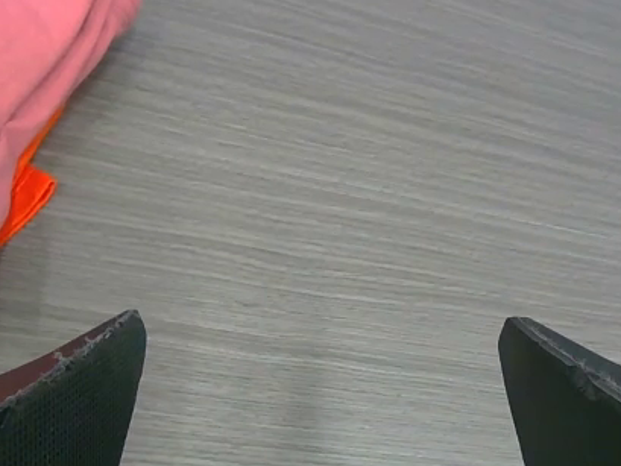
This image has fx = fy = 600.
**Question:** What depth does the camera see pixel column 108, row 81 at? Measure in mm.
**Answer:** Roughly 329 mm.

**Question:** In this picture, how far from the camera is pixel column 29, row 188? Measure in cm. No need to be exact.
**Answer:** About 29 cm.

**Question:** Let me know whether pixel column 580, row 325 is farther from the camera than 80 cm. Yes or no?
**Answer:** no

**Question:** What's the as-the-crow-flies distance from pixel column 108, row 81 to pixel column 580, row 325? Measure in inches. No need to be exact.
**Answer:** Around 12 in.

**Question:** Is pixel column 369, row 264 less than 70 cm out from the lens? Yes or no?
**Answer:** yes

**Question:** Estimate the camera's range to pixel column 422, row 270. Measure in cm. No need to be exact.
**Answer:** Roughly 33 cm from the viewpoint.

